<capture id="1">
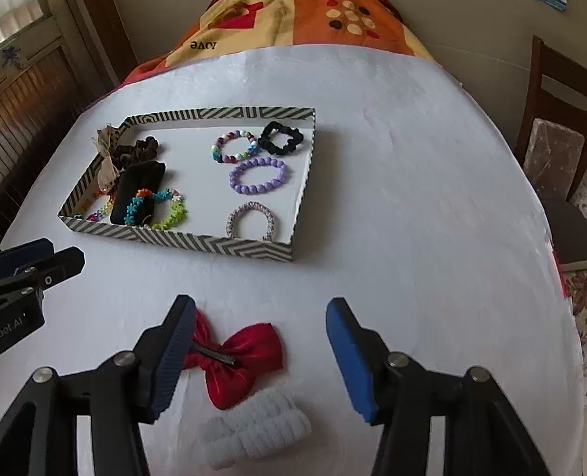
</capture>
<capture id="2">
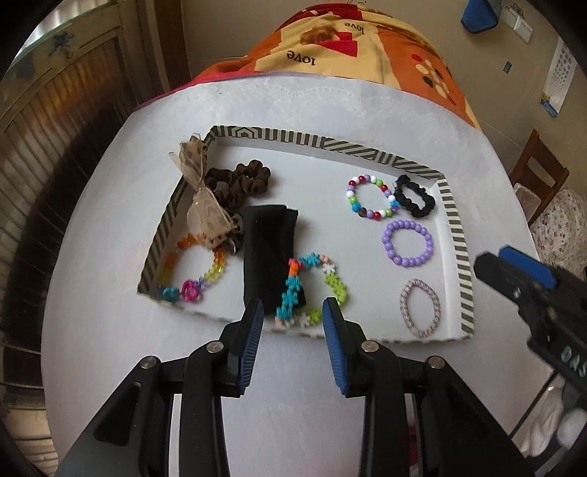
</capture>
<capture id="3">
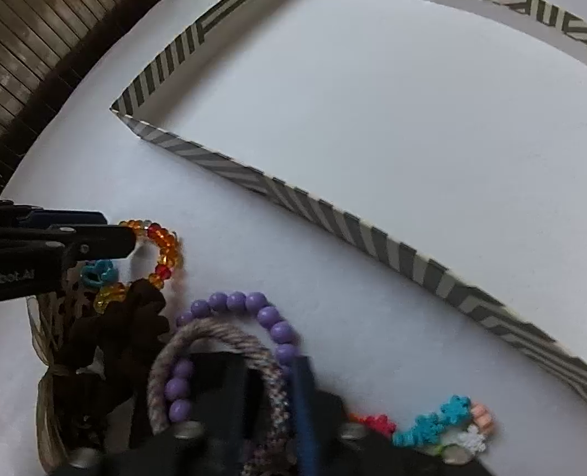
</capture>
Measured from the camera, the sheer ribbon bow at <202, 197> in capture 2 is twenty centimetres away.
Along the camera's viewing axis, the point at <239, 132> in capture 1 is forty centimetres out.
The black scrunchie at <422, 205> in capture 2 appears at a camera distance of twenty-seven centimetres.
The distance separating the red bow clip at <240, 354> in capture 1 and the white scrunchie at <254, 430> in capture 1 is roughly seven centimetres.
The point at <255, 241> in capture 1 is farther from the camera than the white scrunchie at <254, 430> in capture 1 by nine centimetres.
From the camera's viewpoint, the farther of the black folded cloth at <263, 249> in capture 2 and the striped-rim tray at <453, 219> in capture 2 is the striped-rim tray.
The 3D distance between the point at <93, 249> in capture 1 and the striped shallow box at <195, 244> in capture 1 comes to sixteen centimetres.
